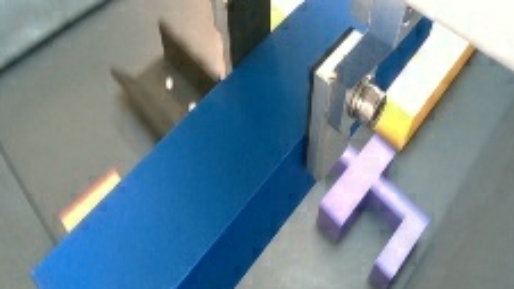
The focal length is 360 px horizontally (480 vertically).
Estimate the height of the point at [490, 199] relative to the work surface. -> 3.9 cm
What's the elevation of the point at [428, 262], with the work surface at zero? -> 1.7 cm
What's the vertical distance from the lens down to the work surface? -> 35.6 cm
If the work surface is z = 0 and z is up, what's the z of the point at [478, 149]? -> 0.0 cm
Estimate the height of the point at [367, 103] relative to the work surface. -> 27.8 cm
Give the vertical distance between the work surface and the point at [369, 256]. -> 0.0 cm
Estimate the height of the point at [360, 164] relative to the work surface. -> 3.0 cm
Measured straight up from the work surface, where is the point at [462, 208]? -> 1.8 cm
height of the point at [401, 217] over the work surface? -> 2.8 cm
